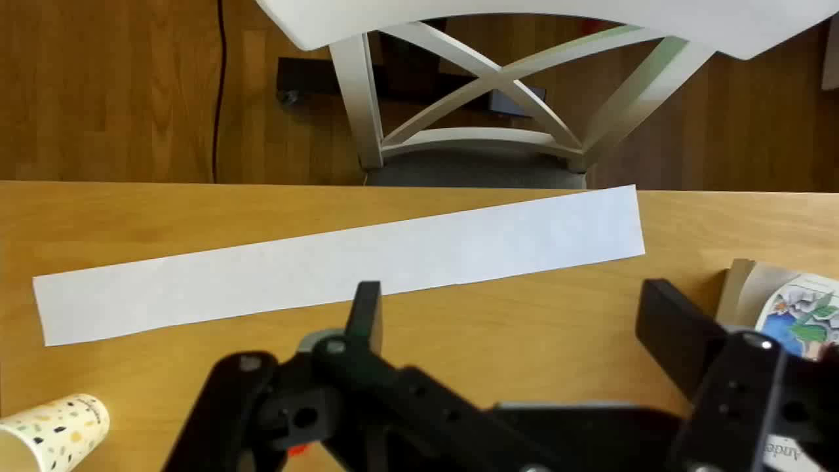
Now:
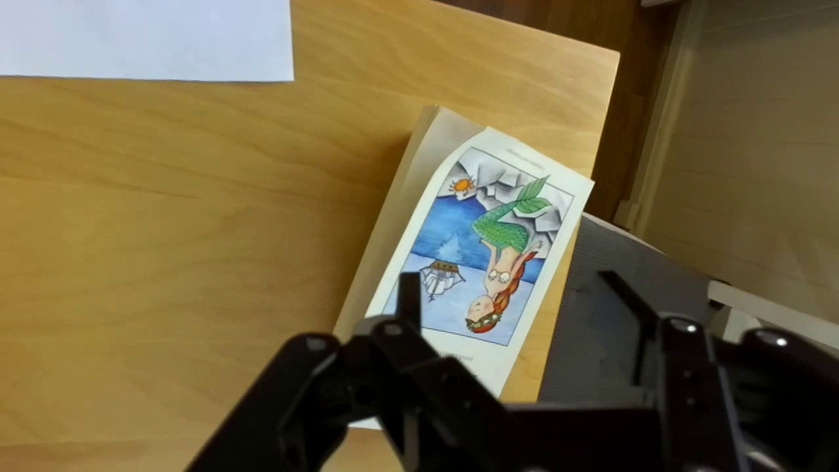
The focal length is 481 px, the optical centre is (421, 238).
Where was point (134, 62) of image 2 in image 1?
[562, 259]
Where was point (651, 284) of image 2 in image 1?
out of view
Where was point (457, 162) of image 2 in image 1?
[778, 294]
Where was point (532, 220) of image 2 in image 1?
[827, 321]
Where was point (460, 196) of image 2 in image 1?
[780, 313]
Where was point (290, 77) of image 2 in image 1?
[643, 252]
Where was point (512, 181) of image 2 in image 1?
[810, 298]
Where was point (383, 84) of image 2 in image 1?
[696, 245]
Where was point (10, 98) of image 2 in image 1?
[507, 286]
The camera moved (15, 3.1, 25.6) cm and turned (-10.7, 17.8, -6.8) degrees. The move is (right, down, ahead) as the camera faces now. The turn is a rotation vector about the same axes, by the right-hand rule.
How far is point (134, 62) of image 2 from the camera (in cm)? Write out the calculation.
In image 1: (562, 259)
Lens distortion: small
Without the rotation = (562, 259) rotated by (10.7, -17.8, 6.8) degrees = (411, 176)
Parallax in x = 411 - 134 = 277 px
Pixels from centre = 411 - 421 = -10 px
Depth = (focal length * move right - pixels from centre * move ahead) / parallax = (481 * 15 - (-10) * 25.6) / 277 = (7215 - (-256)) / 277 = 7471 / 277 = 27.0 cm
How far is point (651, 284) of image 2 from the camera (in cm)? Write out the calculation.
In image 1: out of view, so can't triangulate
Depth by eye ≈ 78.3 cm
